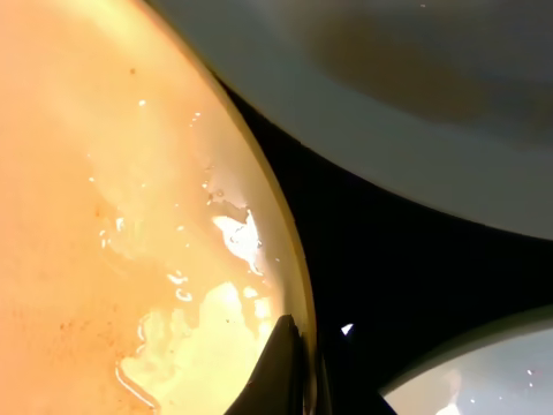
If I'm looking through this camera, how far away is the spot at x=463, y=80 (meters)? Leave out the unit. 0.079
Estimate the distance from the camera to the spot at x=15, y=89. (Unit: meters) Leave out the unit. 0.116
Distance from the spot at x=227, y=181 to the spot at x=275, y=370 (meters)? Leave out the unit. 0.056
